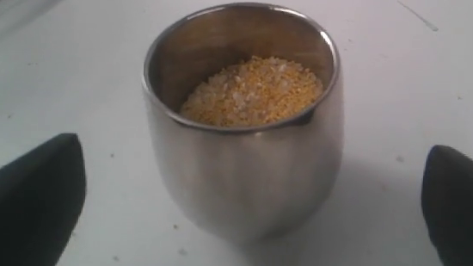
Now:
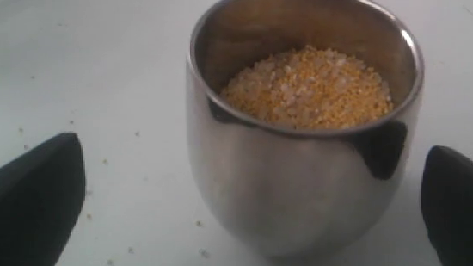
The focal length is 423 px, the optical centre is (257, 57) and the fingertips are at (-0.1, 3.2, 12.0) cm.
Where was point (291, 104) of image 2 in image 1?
[242, 109]
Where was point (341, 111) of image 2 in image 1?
[284, 109]
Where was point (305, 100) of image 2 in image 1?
[254, 104]
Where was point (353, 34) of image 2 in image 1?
[288, 42]
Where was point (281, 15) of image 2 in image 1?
[221, 33]
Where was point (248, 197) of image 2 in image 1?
[211, 193]
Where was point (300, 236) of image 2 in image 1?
[261, 219]
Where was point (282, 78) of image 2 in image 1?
[233, 88]
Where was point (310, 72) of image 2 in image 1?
[257, 79]
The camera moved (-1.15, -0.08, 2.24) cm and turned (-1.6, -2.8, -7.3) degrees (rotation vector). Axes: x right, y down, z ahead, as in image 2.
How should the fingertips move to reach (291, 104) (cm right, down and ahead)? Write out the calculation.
In image 1: (242, 109)
Lens distortion: small
Without the rotation = (242, 109) rotated by (1.6, 2.8, 7.3) degrees = (257, 96)
Shift in x = 257 - 291 = -34 px
Pixels from centre = 257 - 257 = 0 px
Depth = (focal length × move right - pixels from centre × move ahead) / shift = (423 × (-1.15) - 0 × 2.24) / (-34) = (-486.45 - 0) / (-34) = -486.45 / (-34) = 14.3 cm
Right of the camera = (x - centre x) × depth / focal length = (291 - 257) × 14.3 / 423 = 1.1 cm
Down from the camera = (y - centre y) × depth / focal length = (104 - 57) × 14.3 / 423 = 1.6 cm
Offset = (right, down, depth) - fingertips = (1.1, 1.6, 14.3) - (-0.1, 3.2, 12.0) = (1.2, -1.6, 2.3) cm
Is that point where the fingertips would close? no
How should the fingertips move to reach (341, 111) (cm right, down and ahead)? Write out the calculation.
In image 1: (284, 109)
Lens distortion: small
Without the rotation = (284, 109) rotated by (1.6, 2.8, 7.3) degrees = (299, 102)
Shift in x = 299 - 341 = -42 px
Pixels from centre = 299 - 257 = 42 px
Depth = (focal length × move right - pixels from centre × move ahead) / shift = (423 × (-1.15) - 42 × 2.24) / (-42) = (-486.45 - 94.08) / (-42) = -580.53 / (-42) = 13.8 cm
Right of the camera = (x - centre x) × depth / focal length = (341 - 257) × 13.8 / 423 = 2.7 cm
Down from the camera = (y - centre y) × depth / focal length = (111 - 57) × 13.8 / 423 = 1.8 cm
Offset = (right, down, depth) - fingertips = (2.7, 1.8, 13.8) - (-0.1, 3.2, 12.0) = (2.8, -1.4, 1.8) cm
Is that point where the fingertips would close? no
